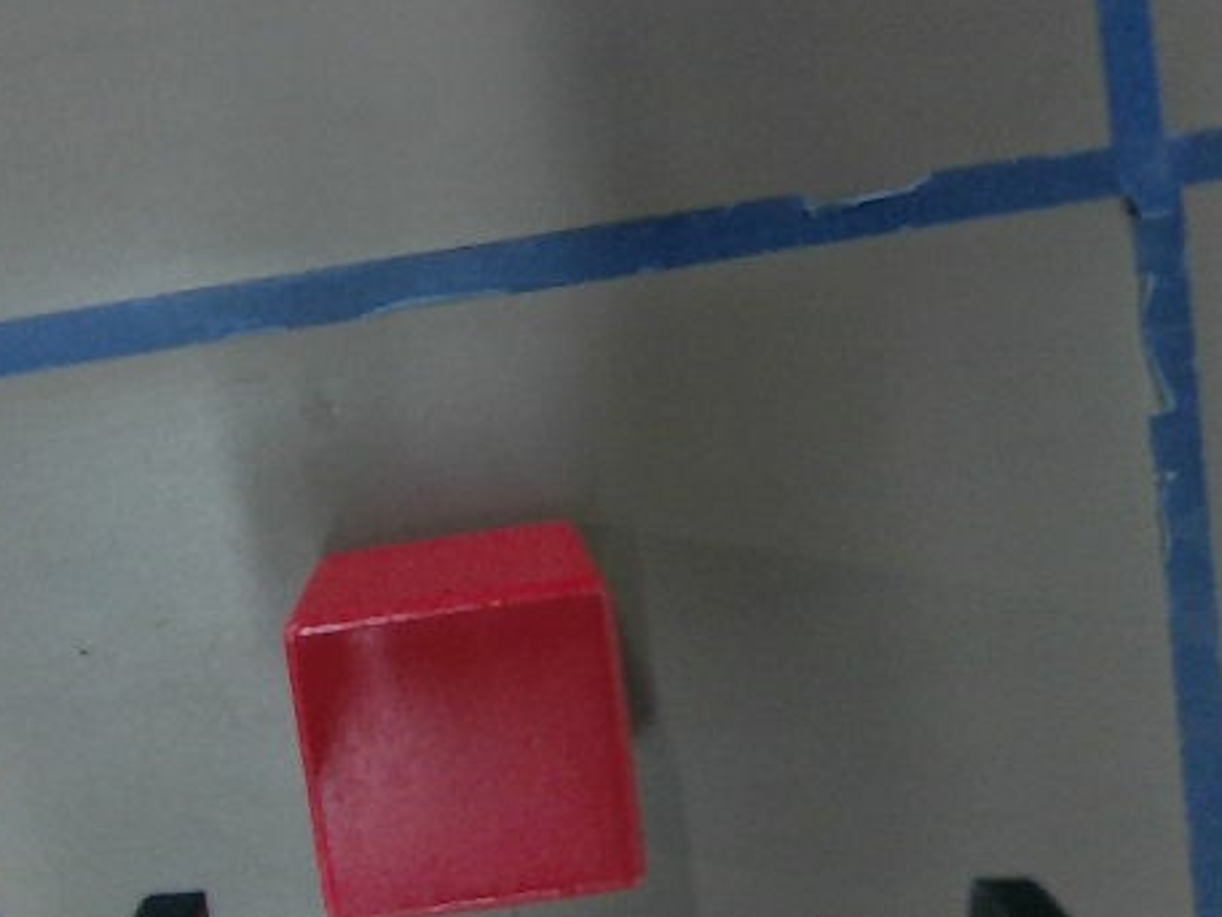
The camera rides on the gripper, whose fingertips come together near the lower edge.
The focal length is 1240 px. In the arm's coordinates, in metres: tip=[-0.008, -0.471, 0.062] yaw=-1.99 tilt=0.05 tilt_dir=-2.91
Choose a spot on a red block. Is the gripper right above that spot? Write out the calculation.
Red block: pixel (456, 663)
Going straight down, the gripper lands at: (562, 829)
Error right in the image ≈ -0.015 m
Error up in the image ≈ 0.025 m
Image right, in the arm's axes = (cos(yaw), sin(yaw)) = (cos(-1.99), sin(-1.99)) = (-0.407, -0.913)
Image up, in the arm's axes = (-sin(yaw), cos(yaw)) = (0.913, -0.407)
Move = error right * image right + error up * image up = -0.015 * (-0.407, -0.913) + 0.025 * (0.913, -0.407) = (0.029, 0.004) m
Target = tip + move = (-0.008, -0.471) + (0.029, 0.004) = (0.021, -0.467) m
Distance to move = sqrt(0.029^2 + 0.004^2) = 0.029 m
Lined up (within 0.02 m)? 0.029 >= 0.02, so no
